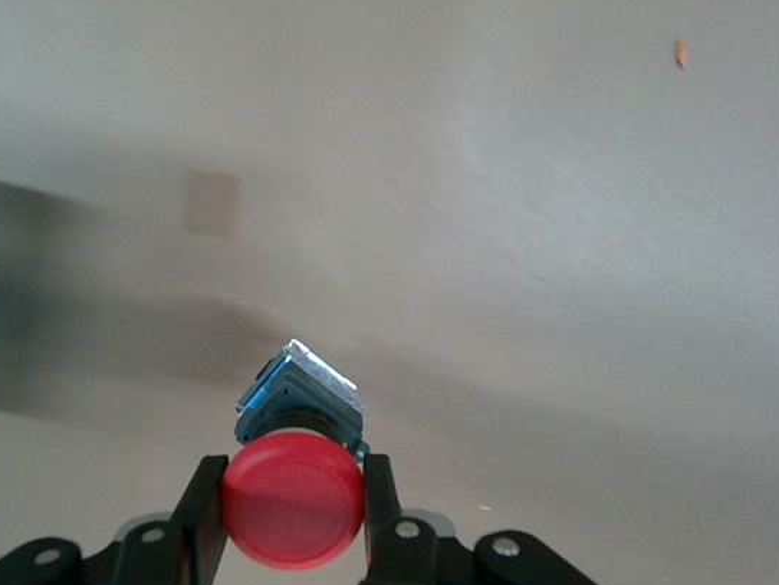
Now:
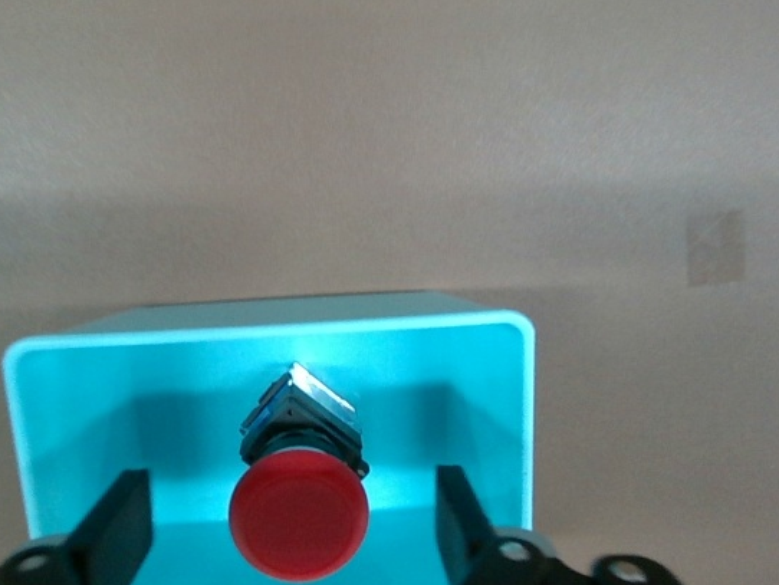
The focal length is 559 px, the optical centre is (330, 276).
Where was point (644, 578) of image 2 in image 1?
on the gripper
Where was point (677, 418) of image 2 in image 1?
[158, 341]
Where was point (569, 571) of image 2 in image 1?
on the gripper
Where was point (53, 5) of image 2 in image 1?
out of view
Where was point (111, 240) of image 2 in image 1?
out of view
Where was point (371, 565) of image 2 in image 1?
out of view
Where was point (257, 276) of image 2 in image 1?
out of view
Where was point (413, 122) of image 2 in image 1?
out of view
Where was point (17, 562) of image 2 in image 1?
on the gripper
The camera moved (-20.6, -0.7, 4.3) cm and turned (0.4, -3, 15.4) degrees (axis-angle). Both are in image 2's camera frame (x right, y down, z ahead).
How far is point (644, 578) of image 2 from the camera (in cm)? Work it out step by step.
Match in image 1: it moves with the camera, so can't triangulate
Depth by eye ≈ 9.7 cm
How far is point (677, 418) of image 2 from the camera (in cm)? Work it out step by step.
Match in image 1: (158, 341)
Lens distortion: small
Without the rotation = (158, 341) rotated by (-0.4, 3, -15.4) degrees = (213, 383)
Disparity in x = 213 - 677 = -464 px
Pixels from centre = 213 - 330 = -117 px
Depth = (focal length * move right - pixels from centre * move ahead) / disparity = (559 * (-20.6) - (-117) * 4.3) / (-464) = (-11515.4 - (-503.1)) / (-464) = -11012.3 / (-464) = 23.7 cm
